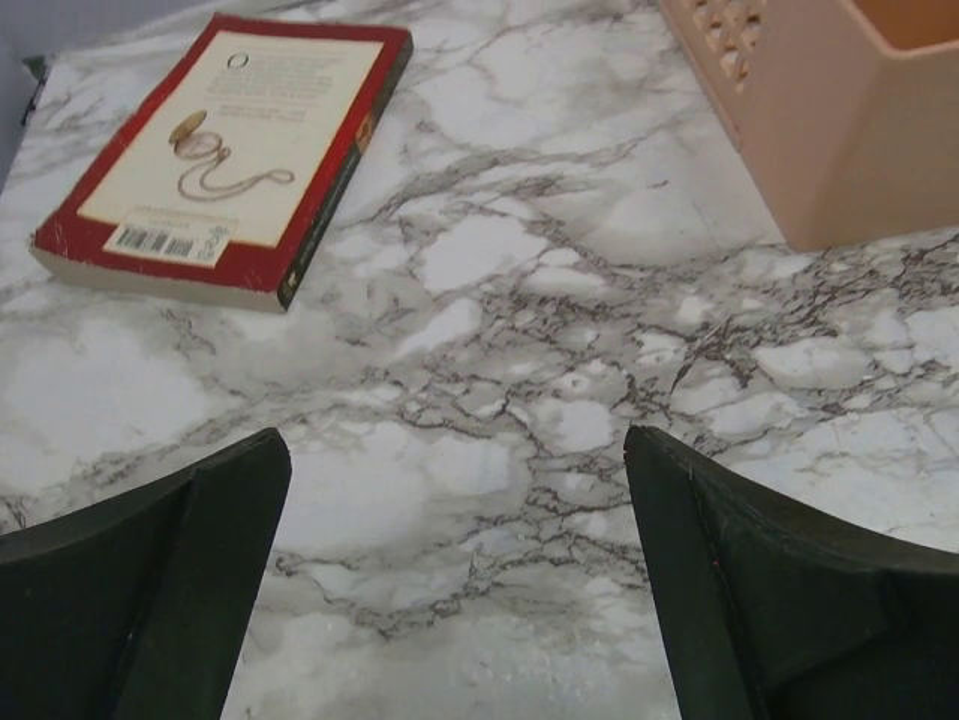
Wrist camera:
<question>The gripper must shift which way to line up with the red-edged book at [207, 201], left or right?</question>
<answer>left</answer>
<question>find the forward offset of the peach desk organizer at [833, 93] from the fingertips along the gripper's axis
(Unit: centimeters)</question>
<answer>11.7 centimetres</answer>
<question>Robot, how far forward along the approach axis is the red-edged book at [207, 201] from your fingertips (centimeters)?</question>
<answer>16.5 centimetres</answer>
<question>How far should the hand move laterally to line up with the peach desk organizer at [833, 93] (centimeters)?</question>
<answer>right 12.8 centimetres</answer>
